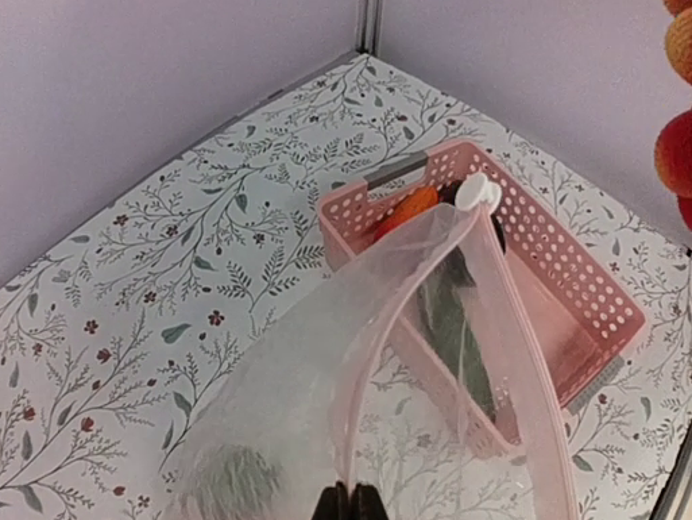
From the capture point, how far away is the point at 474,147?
49.7cm

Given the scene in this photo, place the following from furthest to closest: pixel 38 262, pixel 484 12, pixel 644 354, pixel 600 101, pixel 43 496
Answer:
pixel 484 12, pixel 600 101, pixel 38 262, pixel 644 354, pixel 43 496

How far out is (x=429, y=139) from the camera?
0.62 m

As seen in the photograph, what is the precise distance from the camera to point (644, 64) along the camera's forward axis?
48.1 centimetres

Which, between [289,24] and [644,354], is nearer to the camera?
[644,354]

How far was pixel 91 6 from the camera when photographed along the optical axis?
1.243 feet

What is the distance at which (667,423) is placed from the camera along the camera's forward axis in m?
0.40

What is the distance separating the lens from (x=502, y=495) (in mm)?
244

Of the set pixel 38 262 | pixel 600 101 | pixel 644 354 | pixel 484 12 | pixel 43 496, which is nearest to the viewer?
pixel 43 496

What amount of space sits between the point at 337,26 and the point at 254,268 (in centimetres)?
46.6

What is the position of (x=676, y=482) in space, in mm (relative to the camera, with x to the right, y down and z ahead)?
(348, 232, 357)

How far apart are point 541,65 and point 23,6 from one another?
2.151ft

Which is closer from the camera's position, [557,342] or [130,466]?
[130,466]

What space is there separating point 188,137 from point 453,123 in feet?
1.26

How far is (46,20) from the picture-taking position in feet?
1.15

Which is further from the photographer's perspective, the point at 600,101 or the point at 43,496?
the point at 600,101

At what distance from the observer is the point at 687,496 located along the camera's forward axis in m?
0.35

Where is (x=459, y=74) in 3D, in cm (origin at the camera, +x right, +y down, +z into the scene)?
(18.8, -30.8, 71.0)

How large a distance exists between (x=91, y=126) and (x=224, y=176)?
18.2 cm

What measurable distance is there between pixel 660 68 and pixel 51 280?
80.5cm

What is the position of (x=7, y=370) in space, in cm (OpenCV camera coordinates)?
(-37.3, 11.9, 40.2)

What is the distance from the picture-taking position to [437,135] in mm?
630

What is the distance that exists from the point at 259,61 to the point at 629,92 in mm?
529
